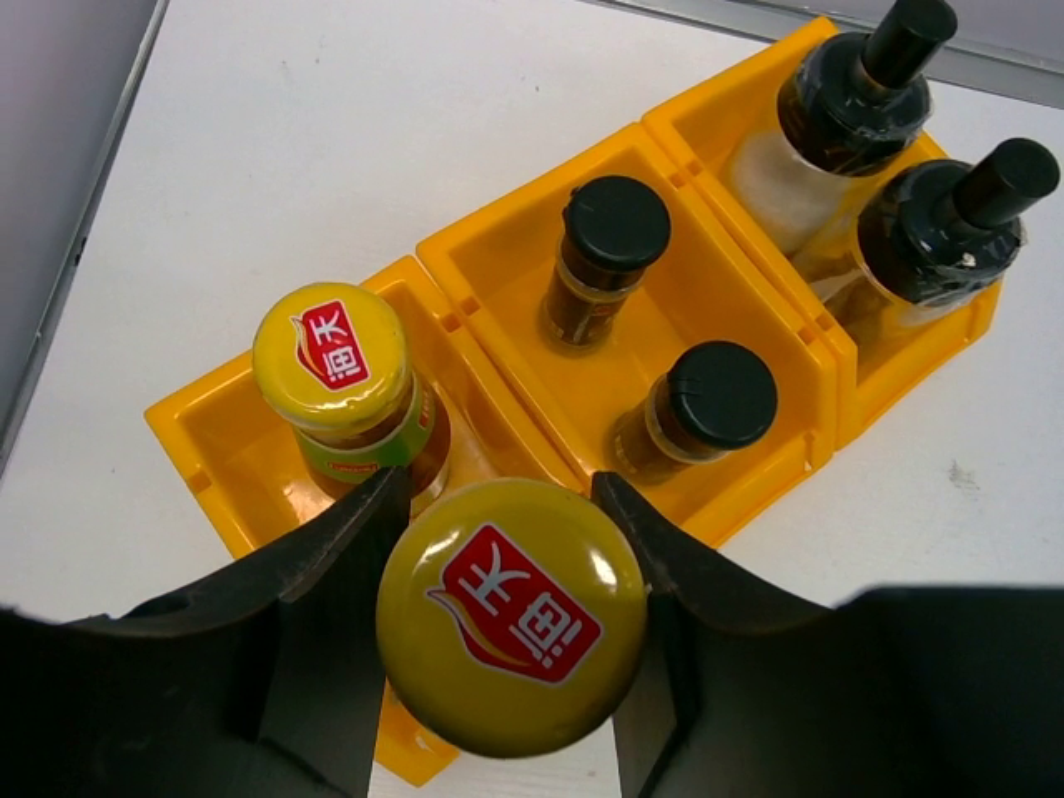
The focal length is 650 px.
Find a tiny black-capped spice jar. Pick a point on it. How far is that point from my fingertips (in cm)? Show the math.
Where the fingertips would meet: at (501, 483), depth ≈ 14.9 cm
Tiny black-capped spice jar: at (619, 228), depth ≈ 24.8 cm
Ahead = object depth - fingertip depth = 24.8 - 14.9 = 9.9 cm
Right of the fingertips ≈ 4.1 cm
Down from the fingertips ≈ -8.6 cm
Straight-line distance = √(ahead² + right² + down²) = √(9.9² + 4.1² + (-8.6)²) = 13.7 cm
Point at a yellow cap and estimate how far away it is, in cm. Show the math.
Position in the image: (511, 599)
Opposite edges: (512, 479), (512, 755)
Size in pixels = 755 - 479 = 276 px
Real size ≈ 3.5 cm
Distance from the camera = focal length × real size / size in pixels = 650 × 3.5 / 276 = 8.2 cm
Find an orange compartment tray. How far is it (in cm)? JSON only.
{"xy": [489, 261], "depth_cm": 30.3}
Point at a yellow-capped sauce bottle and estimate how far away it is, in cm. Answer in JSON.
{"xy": [334, 369], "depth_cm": 13.6}
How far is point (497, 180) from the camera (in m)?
0.364
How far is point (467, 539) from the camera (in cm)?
8.4
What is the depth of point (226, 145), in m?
0.353
